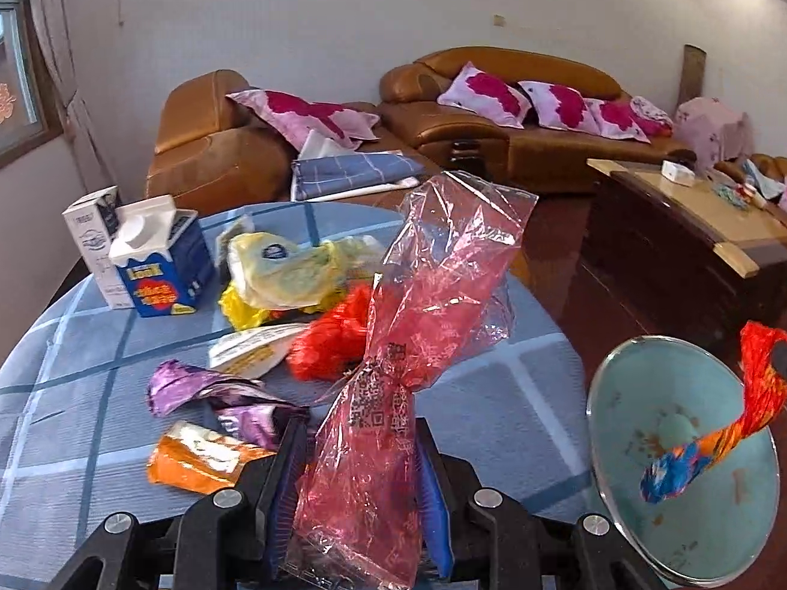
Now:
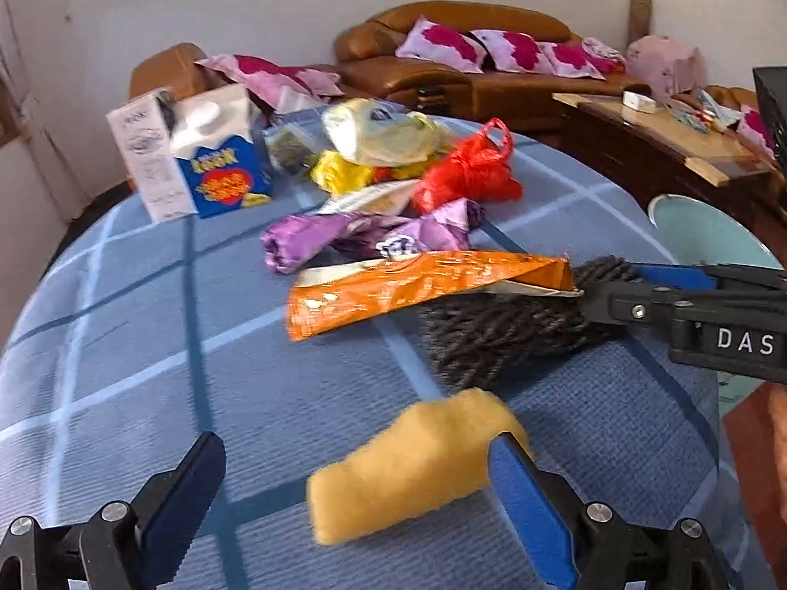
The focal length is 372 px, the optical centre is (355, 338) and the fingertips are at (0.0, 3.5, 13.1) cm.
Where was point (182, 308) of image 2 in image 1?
[95, 416]
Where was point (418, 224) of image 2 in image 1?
[242, 414]
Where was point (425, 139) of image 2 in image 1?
[324, 278]
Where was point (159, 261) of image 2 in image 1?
[98, 357]
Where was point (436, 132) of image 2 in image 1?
[340, 269]
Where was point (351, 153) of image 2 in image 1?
[242, 292]
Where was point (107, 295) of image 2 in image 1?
[57, 377]
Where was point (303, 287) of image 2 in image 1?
[166, 436]
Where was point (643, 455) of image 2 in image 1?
out of view
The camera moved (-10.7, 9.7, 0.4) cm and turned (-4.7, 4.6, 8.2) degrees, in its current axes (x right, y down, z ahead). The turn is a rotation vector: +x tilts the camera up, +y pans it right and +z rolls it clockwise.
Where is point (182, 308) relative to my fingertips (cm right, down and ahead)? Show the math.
Same point in image 1: (95, 416)
Lens distortion: too large to triangulate
Depth by eye ≈ 23.1 cm
Right of the camera ≈ -11.7 cm
Down from the camera ≈ -2.1 cm
Offset = (right, down, depth) − fingertips = (-11.7, -2.1, 23.1) − (0.0, 3.5, 13.1) = (-11.7, -5.6, 10.0) cm
Is that point where the fingertips would close? no
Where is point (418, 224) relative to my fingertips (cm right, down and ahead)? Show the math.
Same point in image 1: (242, 414)
Lens distortion: small
With the camera's turn undone = (242, 414) rotated by (4.7, -4.6, -8.2) degrees = (221, 402)
Shift in x = 221 − 418 = -197 px
Pixels from centre = 221 − 355 = -134 px
Depth = (focal length × move right − pixels from centre × move ahead) ÷ shift = (372 × (-10.7) − (-134) × 0.4) ÷ (-197) = (-3980.4 − (-53.6)) ÷ (-197) = -3926.8 ÷ (-197) = 19.9 cm
Right of the camera ≈ 3.5 cm
Down from the camera ≈ -6.4 cm
Offset = (right, down, depth) − fingertips = (3.5, -6.4, 19.9) − (0.0, 3.5, 13.1) = (3.5, -9.9, 6.8) cm
Is that point where the fingertips would close? no
